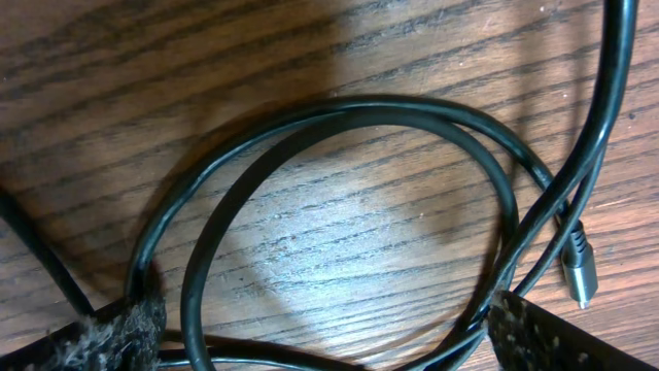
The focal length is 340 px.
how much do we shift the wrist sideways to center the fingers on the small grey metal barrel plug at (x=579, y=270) right: 3.4in
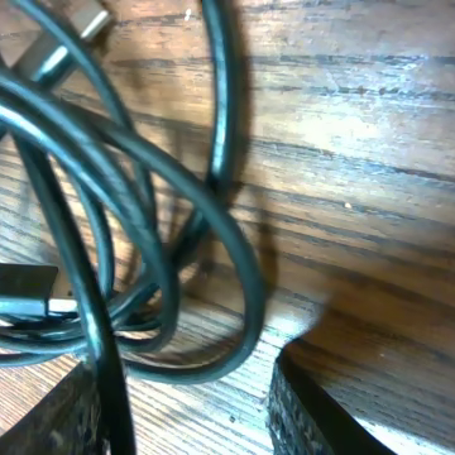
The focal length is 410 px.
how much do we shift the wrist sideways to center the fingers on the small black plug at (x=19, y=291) left: 1.9in
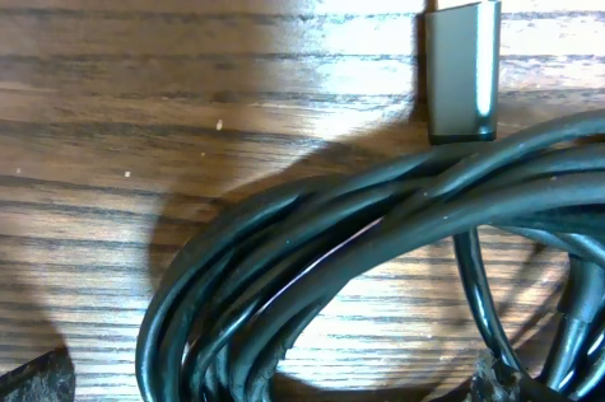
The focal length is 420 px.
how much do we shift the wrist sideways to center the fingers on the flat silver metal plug right: 1.3in
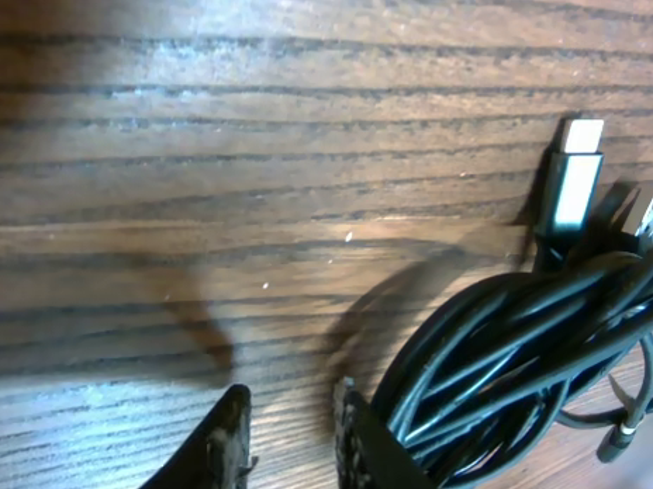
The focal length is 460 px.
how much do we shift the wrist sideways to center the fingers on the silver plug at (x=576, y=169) right: 2.6in
